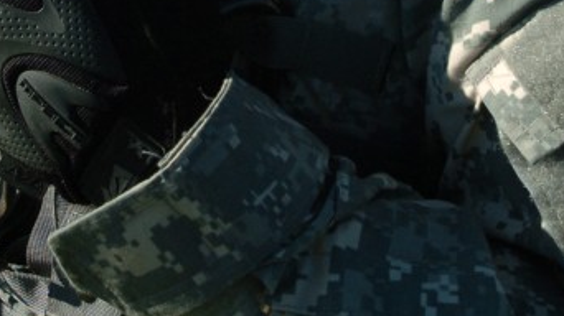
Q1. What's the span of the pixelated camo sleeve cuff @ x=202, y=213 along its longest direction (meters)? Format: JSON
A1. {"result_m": 0.12}

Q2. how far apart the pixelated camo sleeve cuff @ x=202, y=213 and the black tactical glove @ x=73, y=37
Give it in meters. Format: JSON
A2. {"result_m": 0.10}

